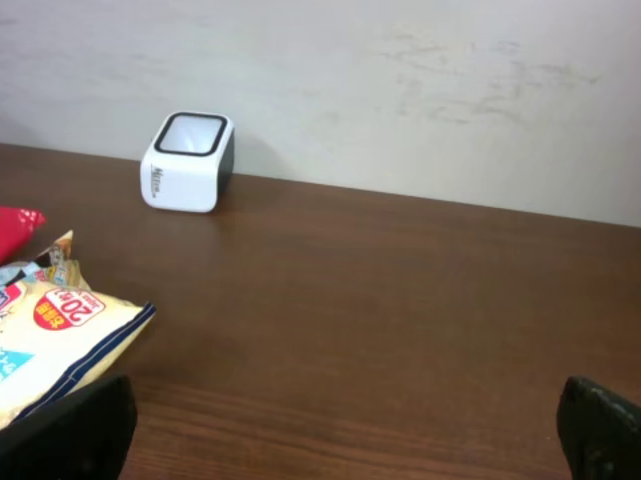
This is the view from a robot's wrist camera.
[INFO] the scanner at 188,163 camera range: 0.51 m
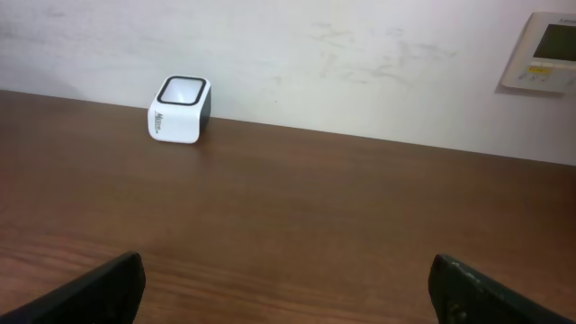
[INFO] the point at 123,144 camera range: 0.50 m
